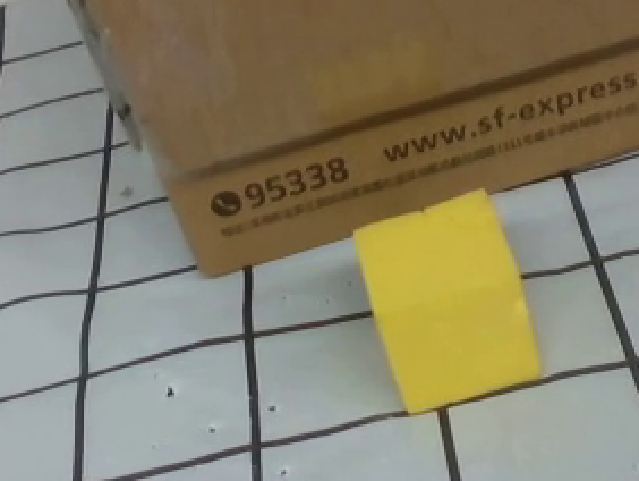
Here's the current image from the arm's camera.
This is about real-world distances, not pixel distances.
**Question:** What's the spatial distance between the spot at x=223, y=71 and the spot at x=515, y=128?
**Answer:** approximately 9.1 cm

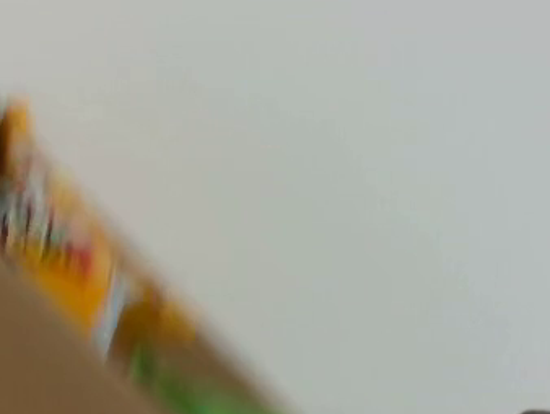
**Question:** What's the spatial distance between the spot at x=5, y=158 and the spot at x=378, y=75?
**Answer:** approximately 22.0 cm

